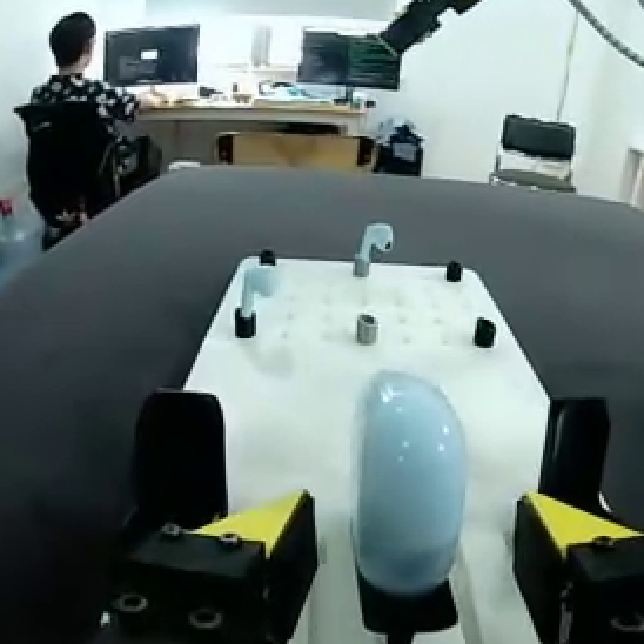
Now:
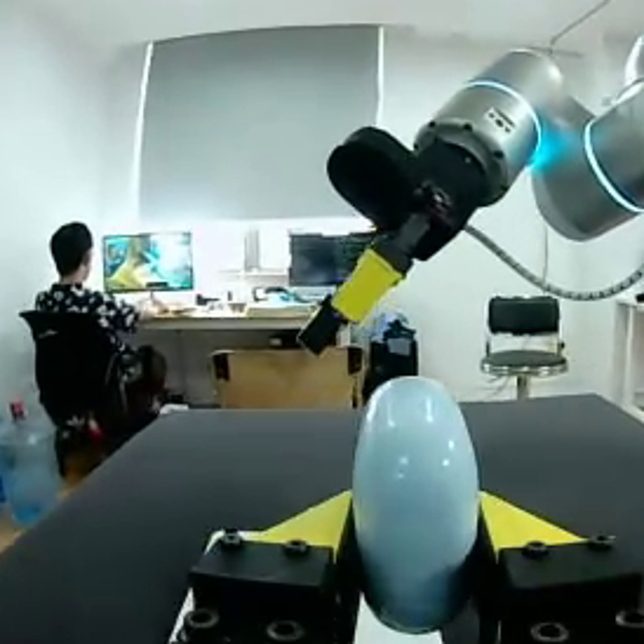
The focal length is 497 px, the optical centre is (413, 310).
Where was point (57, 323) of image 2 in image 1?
[53, 115]
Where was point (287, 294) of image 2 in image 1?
[295, 90]
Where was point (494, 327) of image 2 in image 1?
[507, 145]
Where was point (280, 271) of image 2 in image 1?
[290, 67]
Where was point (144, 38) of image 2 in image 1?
out of view
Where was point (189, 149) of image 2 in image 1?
out of view
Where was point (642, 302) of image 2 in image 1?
out of view
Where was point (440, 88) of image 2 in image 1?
out of view
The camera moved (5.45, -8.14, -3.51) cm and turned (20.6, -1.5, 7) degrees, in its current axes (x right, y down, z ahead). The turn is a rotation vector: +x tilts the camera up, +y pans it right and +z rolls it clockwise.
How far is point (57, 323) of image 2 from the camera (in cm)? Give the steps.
Match in image 1: (53, 115)
Lens distortion: too large to triangulate
Estimated depth ~ 166.8 cm
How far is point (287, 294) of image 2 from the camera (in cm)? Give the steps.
Match in image 1: (295, 90)
Lens distortion: too large to triangulate
Estimated depth ~ 262.4 cm
